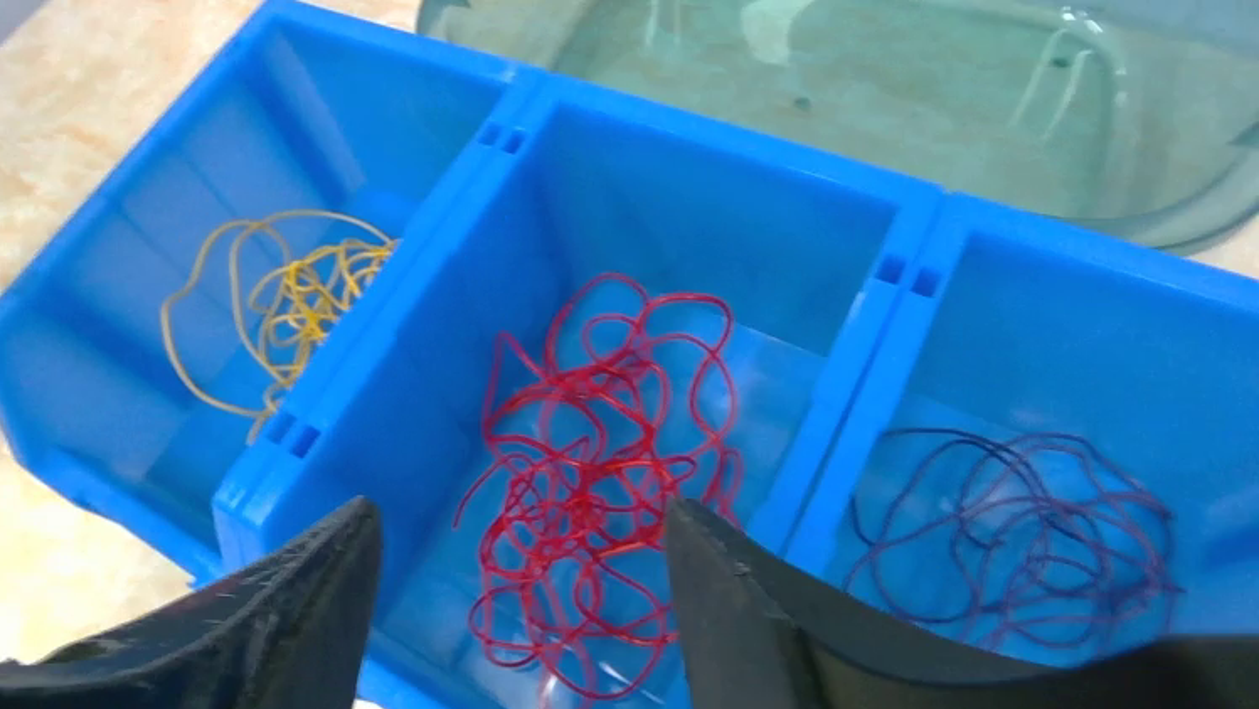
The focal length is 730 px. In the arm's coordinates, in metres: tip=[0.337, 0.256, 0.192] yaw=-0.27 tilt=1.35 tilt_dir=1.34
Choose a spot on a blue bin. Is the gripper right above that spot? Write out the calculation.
Blue bin: pixel (1073, 335)
Where the gripper would land: (600, 648)
Error right in the picture ≈ 0.169 m
Error up in the picture ≈ 0.083 m
Picture right, in the arm's axes = (cos(yaw), sin(yaw)) = (cos(-0.27), sin(-0.27)) = (0.964, -0.267)
Picture up, in the arm's axes = (-sin(yaw), cos(yaw)) = (0.267, 0.964)
Move = error right × picture right + error up × picture up = 0.169 × (0.964, -0.267) + 0.083 × (0.267, 0.964) = (0.185, 0.035) m
Target = tip + move = (0.337, 0.256) + (0.185, 0.035) = (0.522, 0.291) m
Length of the move = √(0.185² + 0.035²) = 0.188 m
Lined up (within 0.02 m)? 0.188 ≥ 0.02, so no
